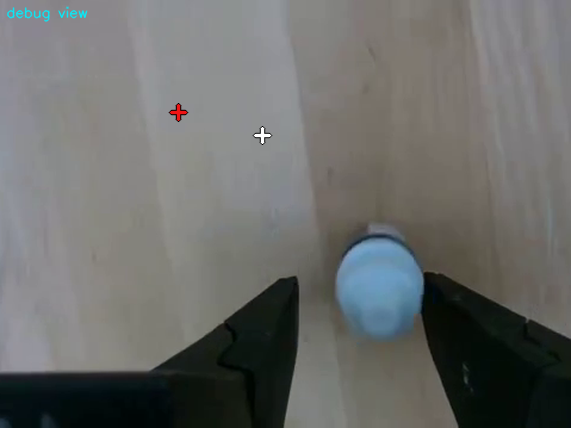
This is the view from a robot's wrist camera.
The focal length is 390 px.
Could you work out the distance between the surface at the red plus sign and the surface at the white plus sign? 25 millimetres
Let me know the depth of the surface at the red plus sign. 112 millimetres
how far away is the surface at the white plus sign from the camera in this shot 107 millimetres
